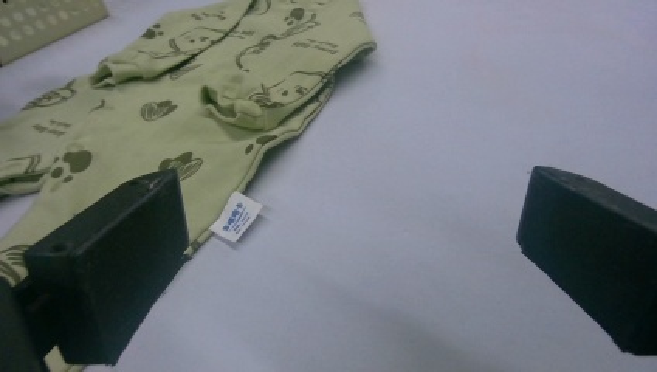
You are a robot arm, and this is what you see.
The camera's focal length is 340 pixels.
Quick one: depth of the surface at x=467, y=230? [millimeters] Number only.
Answer: 162
Compare the depth of the surface at x=350, y=174 and the surface at x=549, y=329; which is closer to the camera?
Answer: surface at x=549, y=329
Between the surface at x=546, y=140 and the surface at x=104, y=107, how much farther out is the latter? [millimeters] Number only.
Answer: 78
Would the surface at x=87, y=172 be more than 500 mm from the camera in this shot? Yes or no?
Answer: No
Depth of the surface at x=623, y=109 from the viewer? [millimeters] Number only.
Answer: 206
